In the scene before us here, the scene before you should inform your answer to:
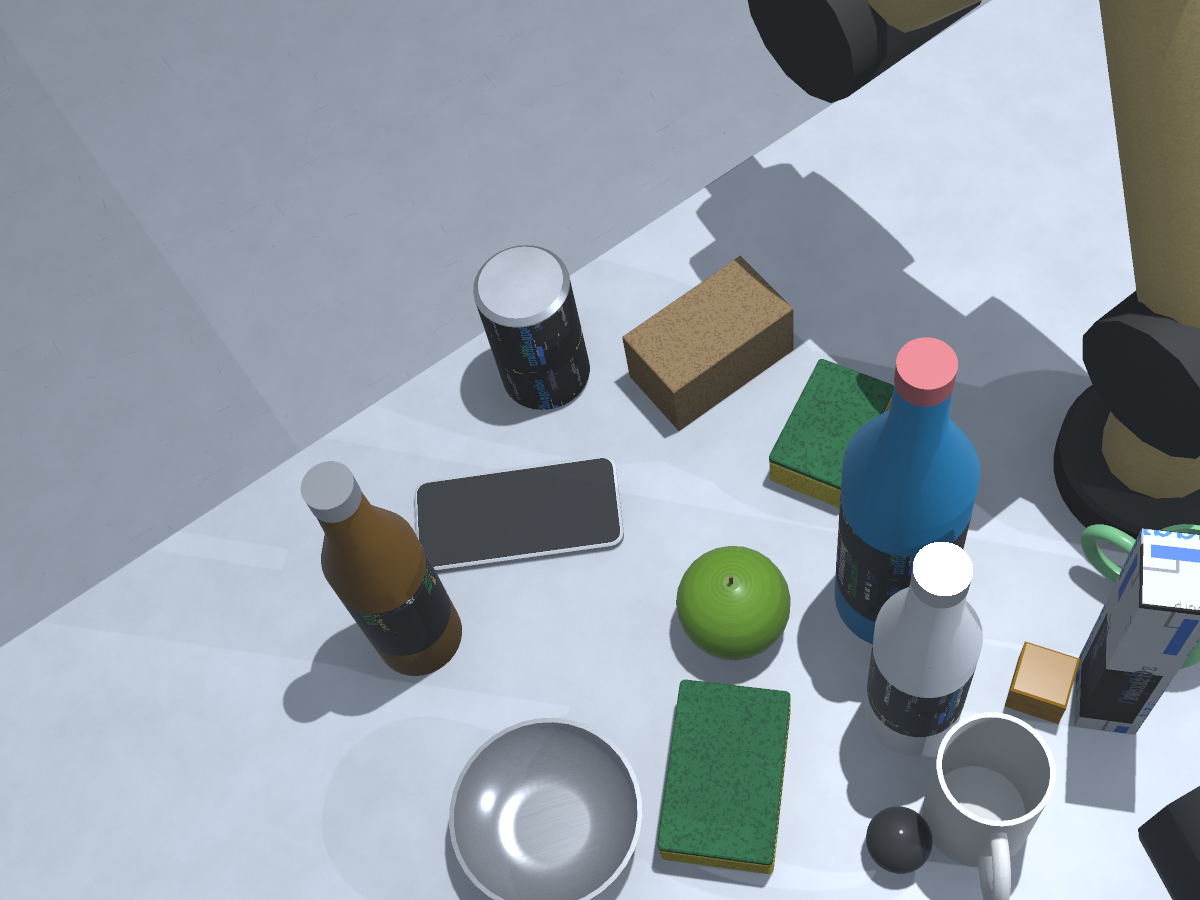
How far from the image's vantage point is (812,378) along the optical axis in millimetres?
1046

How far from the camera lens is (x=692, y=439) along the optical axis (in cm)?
107.4

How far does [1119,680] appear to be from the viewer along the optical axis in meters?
0.863

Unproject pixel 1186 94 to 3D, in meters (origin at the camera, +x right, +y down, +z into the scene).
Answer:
(0.282, -0.171, 0.720)

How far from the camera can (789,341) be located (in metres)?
1.084

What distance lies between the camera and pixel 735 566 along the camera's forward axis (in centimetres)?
95.2

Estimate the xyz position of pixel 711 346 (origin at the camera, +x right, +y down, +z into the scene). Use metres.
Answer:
(0.078, -0.072, 1.042)

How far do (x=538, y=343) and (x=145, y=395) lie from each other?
1292 mm

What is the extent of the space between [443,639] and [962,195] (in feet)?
1.713

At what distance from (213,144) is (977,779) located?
1795mm

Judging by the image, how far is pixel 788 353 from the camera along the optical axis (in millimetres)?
1097

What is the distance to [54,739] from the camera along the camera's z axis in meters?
1.023

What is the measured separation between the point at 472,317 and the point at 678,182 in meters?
0.371

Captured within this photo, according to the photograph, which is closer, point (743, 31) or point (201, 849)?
point (201, 849)

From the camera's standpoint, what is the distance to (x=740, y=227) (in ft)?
3.792

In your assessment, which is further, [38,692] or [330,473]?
[38,692]

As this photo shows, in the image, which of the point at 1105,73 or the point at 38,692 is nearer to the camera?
the point at 38,692
